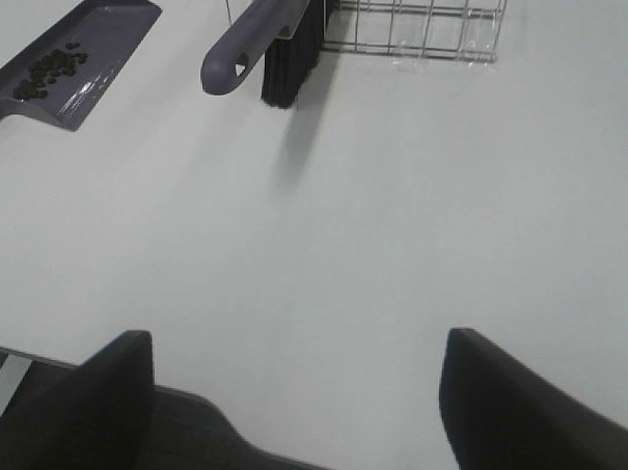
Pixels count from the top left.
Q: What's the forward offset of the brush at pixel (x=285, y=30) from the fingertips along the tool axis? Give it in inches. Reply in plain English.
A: 15.8 in forward.
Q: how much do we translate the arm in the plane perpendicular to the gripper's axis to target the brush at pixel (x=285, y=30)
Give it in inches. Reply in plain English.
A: The move is 0.0 in left and 2.9 in up.
